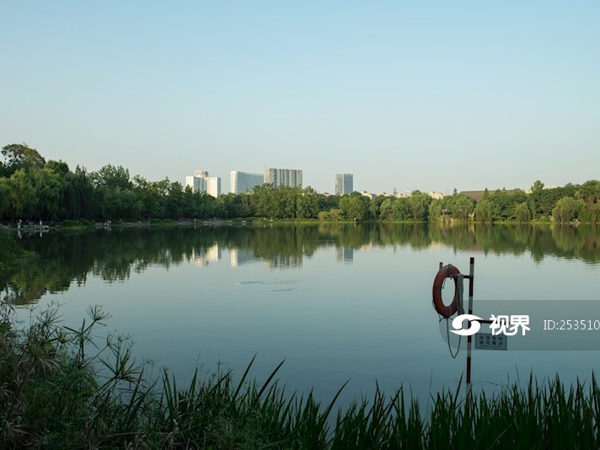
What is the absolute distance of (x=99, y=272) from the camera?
78.3ft

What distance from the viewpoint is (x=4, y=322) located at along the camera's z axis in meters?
8.56

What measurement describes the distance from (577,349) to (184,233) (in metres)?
52.8

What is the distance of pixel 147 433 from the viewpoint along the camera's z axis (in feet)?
14.9

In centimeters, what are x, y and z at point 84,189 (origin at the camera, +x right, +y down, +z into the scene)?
(-2399, -399, 6372)

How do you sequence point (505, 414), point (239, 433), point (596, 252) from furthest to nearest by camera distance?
point (596, 252), point (505, 414), point (239, 433)

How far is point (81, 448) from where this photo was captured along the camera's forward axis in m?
4.47

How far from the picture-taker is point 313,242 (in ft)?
150

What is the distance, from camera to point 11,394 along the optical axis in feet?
19.2

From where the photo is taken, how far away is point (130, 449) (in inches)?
157

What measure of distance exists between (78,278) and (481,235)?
138ft

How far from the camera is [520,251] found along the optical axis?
34327mm

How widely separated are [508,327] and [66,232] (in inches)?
2038

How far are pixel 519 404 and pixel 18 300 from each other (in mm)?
15002

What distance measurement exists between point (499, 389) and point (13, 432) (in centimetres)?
696

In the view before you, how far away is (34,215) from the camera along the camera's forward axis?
59.1 meters

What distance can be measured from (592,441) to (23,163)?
76761mm

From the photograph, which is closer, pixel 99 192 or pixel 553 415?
pixel 553 415

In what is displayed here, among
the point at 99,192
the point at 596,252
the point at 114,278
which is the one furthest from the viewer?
the point at 99,192

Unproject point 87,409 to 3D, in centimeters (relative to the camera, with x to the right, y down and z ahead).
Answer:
(-195, 169, 525)

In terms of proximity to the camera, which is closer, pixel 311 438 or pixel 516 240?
pixel 311 438

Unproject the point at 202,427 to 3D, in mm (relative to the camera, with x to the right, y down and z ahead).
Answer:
(-801, 1670, 4691)
